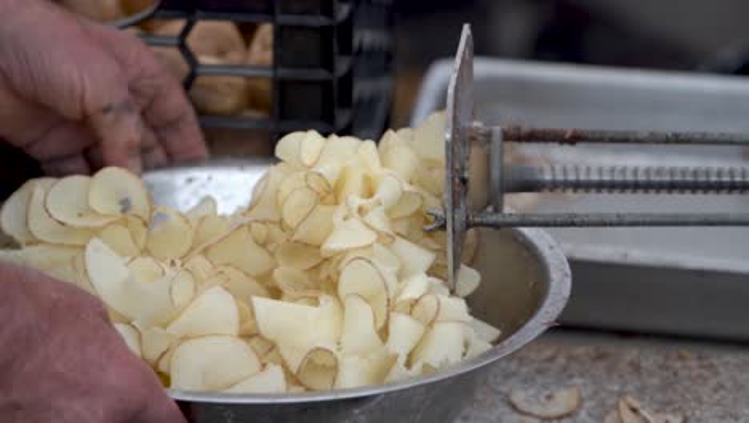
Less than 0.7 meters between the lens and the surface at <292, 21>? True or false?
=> False
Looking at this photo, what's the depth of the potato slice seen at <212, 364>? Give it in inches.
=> Roughly 43.9 inches
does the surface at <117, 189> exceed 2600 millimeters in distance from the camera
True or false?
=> False
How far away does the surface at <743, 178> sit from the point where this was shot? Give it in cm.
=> Roughly 115.5 centimeters
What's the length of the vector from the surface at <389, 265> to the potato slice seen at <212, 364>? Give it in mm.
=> Roughly 151 millimeters
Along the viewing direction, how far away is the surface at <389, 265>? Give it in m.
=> Roughly 1.196 meters
